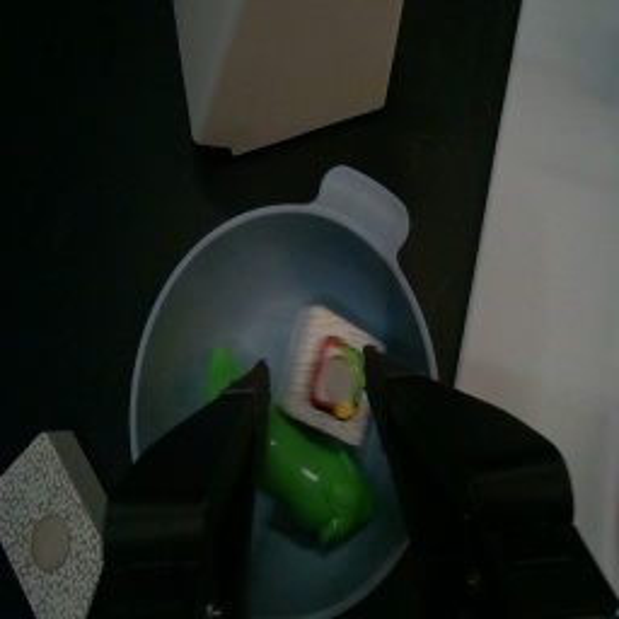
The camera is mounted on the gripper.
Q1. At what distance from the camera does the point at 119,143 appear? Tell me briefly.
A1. Looks like 218 mm.

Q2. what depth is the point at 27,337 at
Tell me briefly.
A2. About 203 mm.

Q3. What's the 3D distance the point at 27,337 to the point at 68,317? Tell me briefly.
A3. They're about 23 mm apart.

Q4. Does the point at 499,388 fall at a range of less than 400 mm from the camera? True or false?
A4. True.

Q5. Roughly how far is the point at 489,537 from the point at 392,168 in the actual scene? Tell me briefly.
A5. Somewhere around 163 mm.

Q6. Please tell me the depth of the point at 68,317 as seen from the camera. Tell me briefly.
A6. The camera is 203 mm from the point at 68,317.

